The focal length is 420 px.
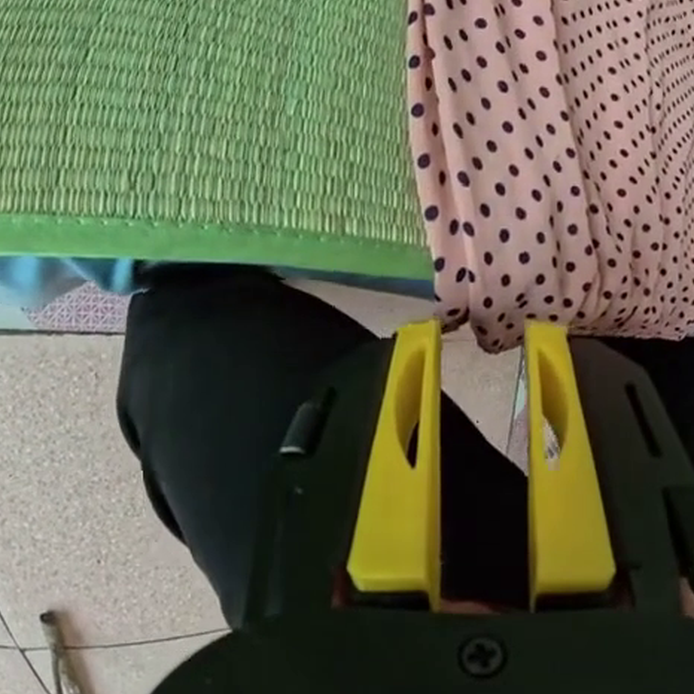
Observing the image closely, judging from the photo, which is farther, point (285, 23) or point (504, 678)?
point (285, 23)

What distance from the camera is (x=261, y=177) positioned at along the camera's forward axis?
6.12 inches

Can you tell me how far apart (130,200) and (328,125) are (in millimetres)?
82

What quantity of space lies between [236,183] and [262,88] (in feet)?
0.133

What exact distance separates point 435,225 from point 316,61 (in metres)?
0.089

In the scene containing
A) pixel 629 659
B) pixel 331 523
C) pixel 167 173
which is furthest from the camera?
pixel 167 173

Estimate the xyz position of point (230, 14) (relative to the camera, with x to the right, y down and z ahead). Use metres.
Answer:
(-0.058, -0.130, 0.140)

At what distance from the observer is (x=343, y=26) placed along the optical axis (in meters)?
0.158

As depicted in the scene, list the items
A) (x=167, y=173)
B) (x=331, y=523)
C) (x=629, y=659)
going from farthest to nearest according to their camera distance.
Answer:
(x=167, y=173), (x=331, y=523), (x=629, y=659)

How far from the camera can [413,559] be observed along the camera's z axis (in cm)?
6.6

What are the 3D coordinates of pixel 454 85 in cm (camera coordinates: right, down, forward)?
(4.4, -12.5, 17.4)

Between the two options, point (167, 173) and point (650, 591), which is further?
point (167, 173)

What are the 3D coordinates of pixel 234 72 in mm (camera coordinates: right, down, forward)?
(-51, -104, 145)

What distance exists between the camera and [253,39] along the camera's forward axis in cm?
14.6

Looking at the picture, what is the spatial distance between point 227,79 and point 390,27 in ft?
0.274

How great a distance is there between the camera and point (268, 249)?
15.9 centimetres

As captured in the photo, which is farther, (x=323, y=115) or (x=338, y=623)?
(x=323, y=115)

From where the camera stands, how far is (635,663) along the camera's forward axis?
0.036 meters

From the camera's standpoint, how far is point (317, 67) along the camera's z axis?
157 millimetres

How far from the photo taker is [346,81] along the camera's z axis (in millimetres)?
162

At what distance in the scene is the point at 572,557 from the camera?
0.189 ft

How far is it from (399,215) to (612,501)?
0.489 ft

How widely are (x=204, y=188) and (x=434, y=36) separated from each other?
0.413ft
